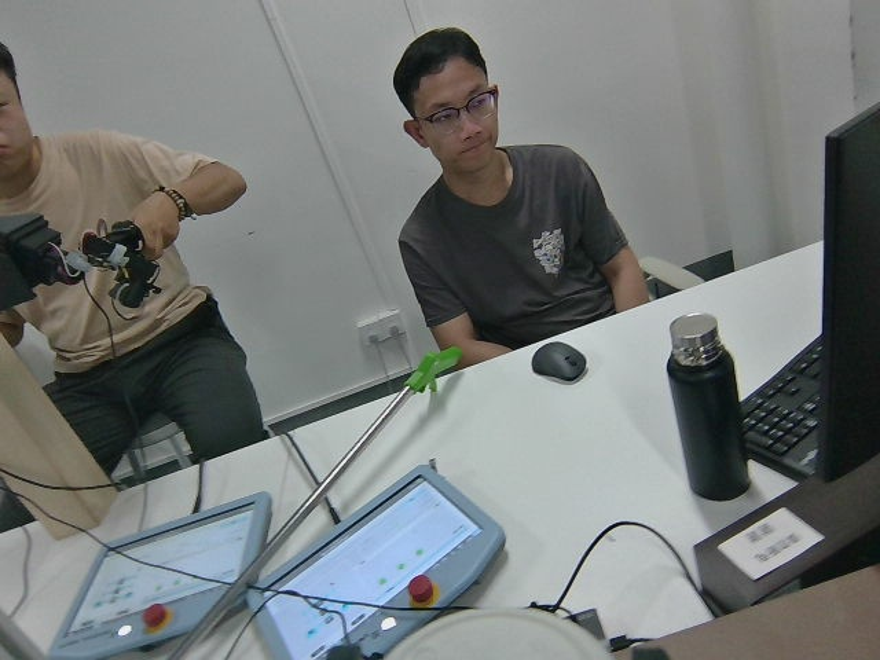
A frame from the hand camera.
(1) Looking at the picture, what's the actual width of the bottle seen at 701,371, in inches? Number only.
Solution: 2.6
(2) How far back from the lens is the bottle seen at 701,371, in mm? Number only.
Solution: 671
